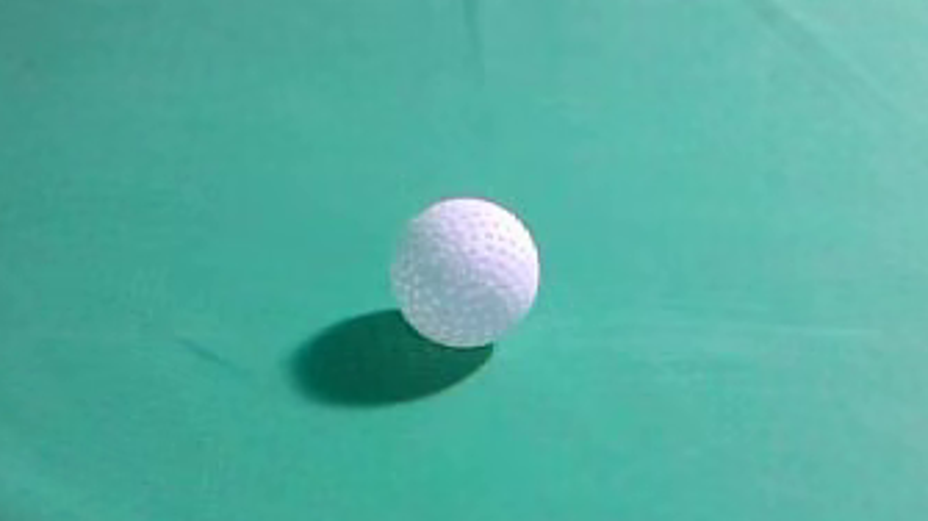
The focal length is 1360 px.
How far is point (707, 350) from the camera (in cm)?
34.6
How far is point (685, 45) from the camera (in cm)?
45.8
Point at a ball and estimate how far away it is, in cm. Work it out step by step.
Pixel: (466, 261)
Endpoints: (413, 221), (515, 322)
Size in the image = sqrt((515 - 413)**2 + (322 - 221)**2) = 144 px
True size ~ 3.4 cm
Depth = focal length * true size / size in the image = 1360 * 3.4 / 144 = 32.1 cm
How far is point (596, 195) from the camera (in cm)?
39.7
